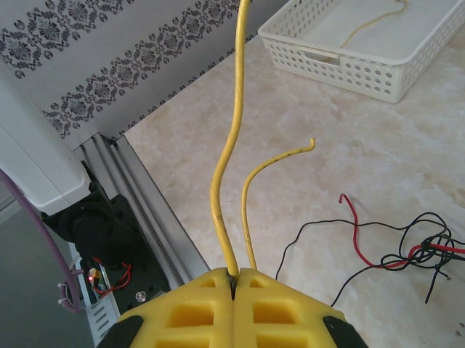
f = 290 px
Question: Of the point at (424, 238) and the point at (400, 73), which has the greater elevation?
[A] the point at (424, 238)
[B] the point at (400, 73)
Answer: [B] the point at (400, 73)

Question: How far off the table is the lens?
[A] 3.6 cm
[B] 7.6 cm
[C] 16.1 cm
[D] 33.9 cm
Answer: [D] 33.9 cm

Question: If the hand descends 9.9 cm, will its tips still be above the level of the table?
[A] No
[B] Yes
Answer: [B] Yes

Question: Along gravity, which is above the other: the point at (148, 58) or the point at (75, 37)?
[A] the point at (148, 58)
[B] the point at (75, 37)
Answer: [B] the point at (75, 37)

